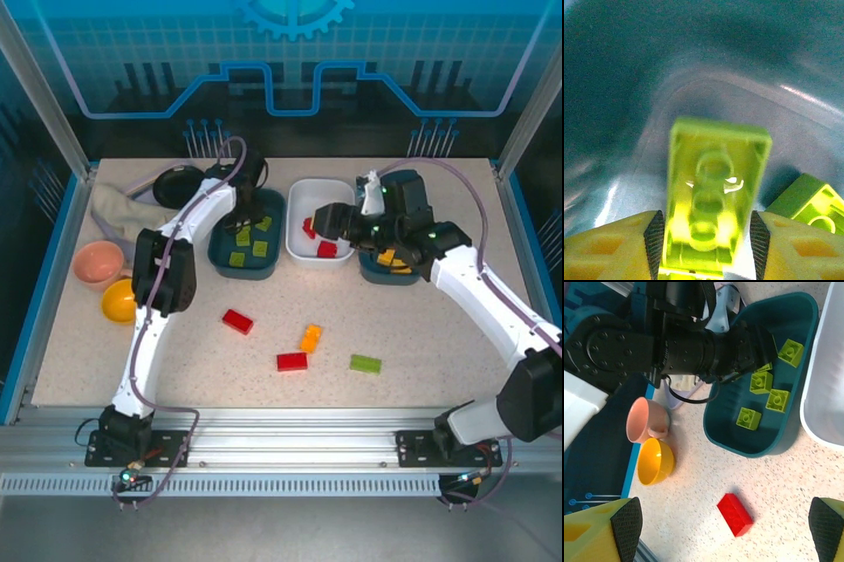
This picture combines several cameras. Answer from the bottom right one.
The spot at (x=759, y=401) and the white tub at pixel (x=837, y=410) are 13.5 centimetres apart.
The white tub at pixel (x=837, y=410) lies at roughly 29.4 centimetres from the camera.
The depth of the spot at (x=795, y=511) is 31.2 centimetres.
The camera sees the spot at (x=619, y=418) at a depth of 75.0 centimetres.
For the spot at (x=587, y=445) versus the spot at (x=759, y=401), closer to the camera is the spot at (x=759, y=401).
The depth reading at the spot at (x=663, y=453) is 51.4 centimetres.
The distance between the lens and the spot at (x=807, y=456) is 31.6 centimetres.
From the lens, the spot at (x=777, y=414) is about 36.5 centimetres away.
